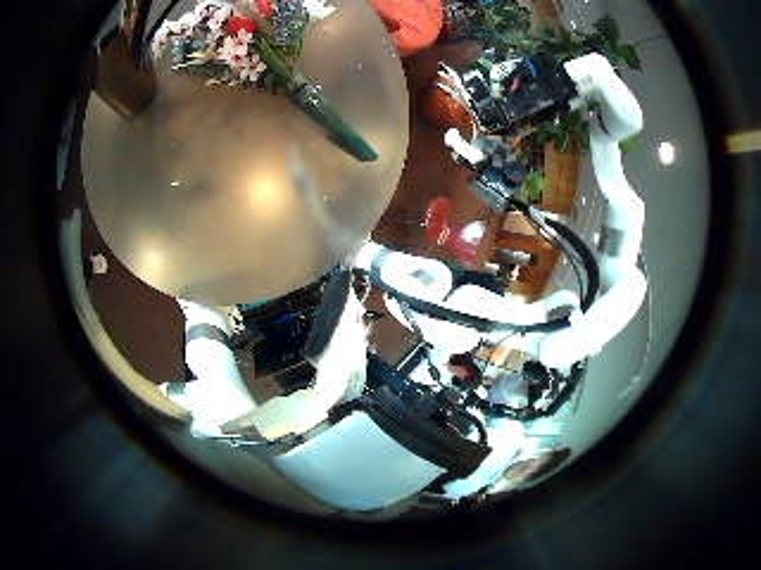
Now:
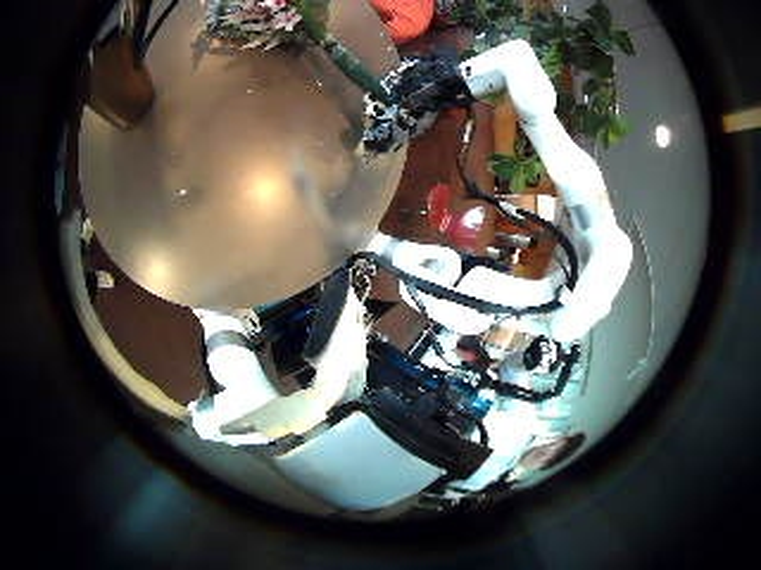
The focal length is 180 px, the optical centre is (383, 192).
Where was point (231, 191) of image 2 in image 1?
[224, 186]
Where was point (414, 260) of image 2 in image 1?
[404, 270]
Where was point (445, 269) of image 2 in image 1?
[435, 283]
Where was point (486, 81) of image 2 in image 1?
moved
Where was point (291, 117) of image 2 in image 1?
[288, 118]
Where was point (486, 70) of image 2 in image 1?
moved
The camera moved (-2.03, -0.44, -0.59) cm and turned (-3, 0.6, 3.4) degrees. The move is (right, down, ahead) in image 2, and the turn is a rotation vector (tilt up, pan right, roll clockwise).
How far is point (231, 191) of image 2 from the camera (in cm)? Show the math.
In image 1: (224, 186)
Lens distortion: too large to triangulate
Depth by eye ≈ 24.9 cm
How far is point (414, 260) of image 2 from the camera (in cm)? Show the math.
In image 1: (404, 270)
Lens distortion: small
Without the rotation = (404, 270) rotated by (3, -0.6, -3.4) degrees = (406, 258)
Parallax in x = 406 - 414 = -8 px, too small to triangulate
Depth by eye ≈ 39.6 cm
